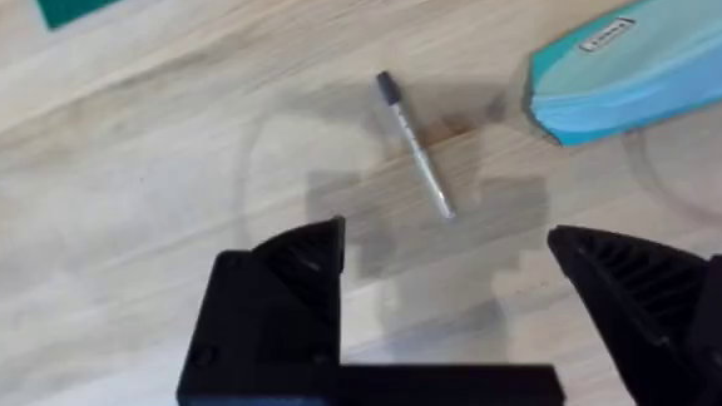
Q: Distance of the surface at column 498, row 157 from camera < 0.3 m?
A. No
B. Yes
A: A. No
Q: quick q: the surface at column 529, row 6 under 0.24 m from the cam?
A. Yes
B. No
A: B. No
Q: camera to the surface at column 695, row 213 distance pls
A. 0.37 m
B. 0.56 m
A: A. 0.37 m
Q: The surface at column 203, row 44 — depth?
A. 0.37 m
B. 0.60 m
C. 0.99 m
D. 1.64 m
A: A. 0.37 m
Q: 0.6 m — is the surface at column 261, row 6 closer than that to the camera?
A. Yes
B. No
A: A. Yes
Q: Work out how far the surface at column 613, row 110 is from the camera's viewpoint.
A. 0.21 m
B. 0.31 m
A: B. 0.31 m
